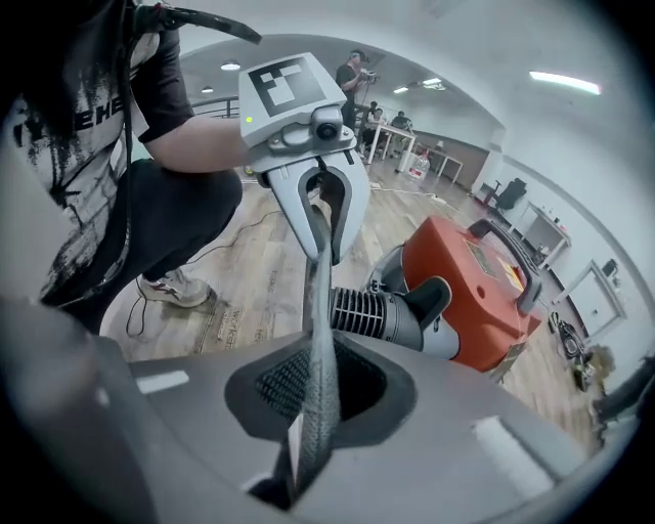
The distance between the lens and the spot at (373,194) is 152.4 cm.
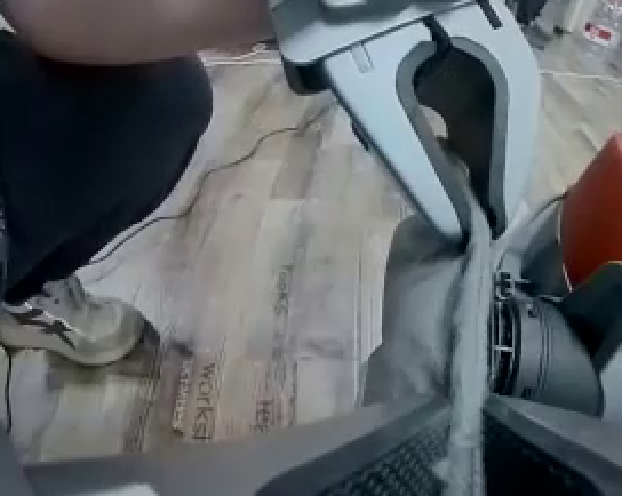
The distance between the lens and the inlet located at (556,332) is 12.5 cm.
